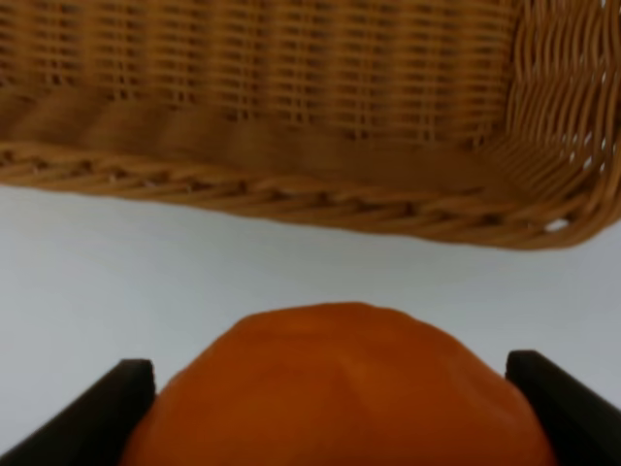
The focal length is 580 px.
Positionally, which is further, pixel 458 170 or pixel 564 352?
pixel 564 352

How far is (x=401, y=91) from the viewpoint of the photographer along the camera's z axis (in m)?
0.230

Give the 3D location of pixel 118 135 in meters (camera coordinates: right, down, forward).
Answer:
(-0.064, -0.034, 0.197)

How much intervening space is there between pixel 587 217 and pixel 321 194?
0.276ft

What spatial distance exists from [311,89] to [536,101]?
8.4 centimetres

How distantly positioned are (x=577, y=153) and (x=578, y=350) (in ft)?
0.339

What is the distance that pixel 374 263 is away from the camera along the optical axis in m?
0.253

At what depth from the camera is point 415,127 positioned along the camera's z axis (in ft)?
0.758

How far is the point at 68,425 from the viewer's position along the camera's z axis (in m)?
0.098

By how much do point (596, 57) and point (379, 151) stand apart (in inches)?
3.06

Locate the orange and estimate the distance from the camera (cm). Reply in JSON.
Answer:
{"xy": [341, 389], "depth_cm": 8.7}

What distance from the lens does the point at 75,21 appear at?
0.733 feet

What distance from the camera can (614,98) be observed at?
18.6 centimetres

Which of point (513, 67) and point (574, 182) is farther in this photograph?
point (513, 67)

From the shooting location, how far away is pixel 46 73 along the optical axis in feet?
0.741

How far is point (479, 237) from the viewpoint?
0.613ft

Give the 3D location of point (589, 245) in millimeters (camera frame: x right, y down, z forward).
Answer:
(122, 3, 255)

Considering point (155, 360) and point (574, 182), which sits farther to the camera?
point (155, 360)
